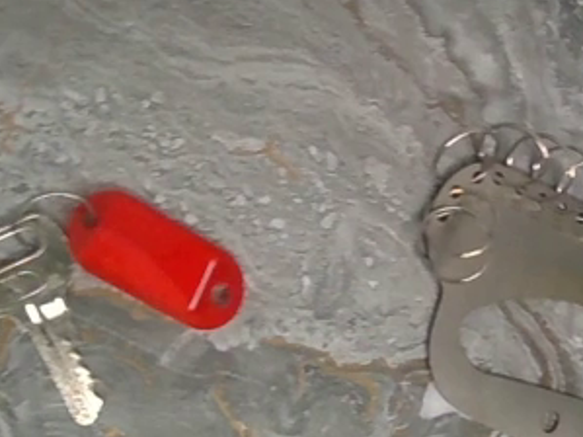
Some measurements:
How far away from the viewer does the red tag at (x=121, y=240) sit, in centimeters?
18.5
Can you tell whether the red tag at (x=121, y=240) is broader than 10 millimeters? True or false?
true
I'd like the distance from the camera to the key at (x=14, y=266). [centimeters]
17.8
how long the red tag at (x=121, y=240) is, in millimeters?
48
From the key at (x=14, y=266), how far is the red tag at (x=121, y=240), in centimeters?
2.5
